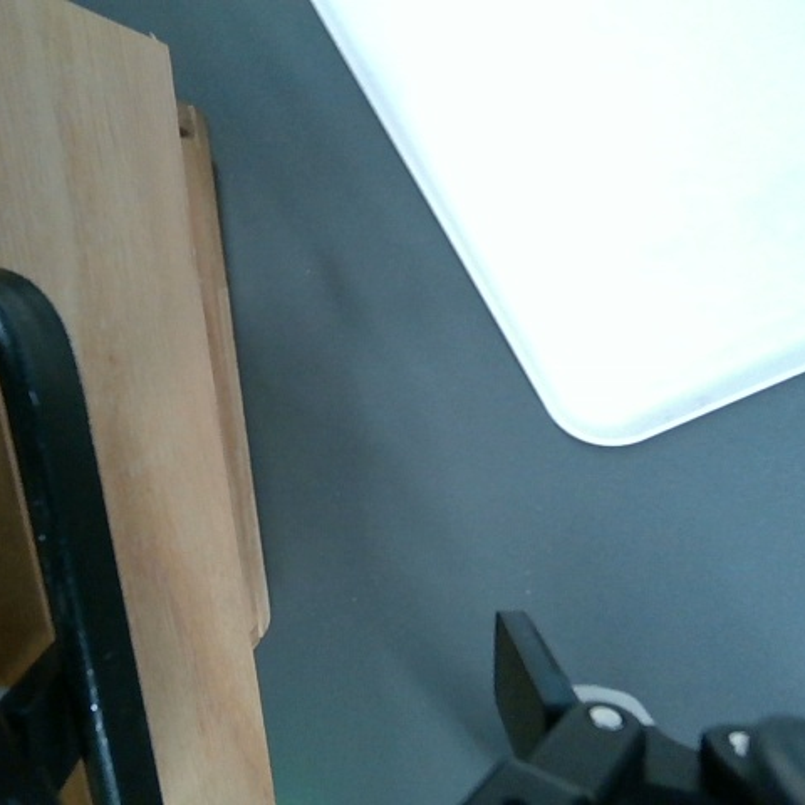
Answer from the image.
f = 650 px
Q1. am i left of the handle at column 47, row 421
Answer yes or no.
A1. No.

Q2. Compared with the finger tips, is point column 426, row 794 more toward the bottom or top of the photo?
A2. Bottom.

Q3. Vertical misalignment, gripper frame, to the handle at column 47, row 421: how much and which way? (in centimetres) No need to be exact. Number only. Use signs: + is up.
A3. +6

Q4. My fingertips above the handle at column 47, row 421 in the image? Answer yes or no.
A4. No.

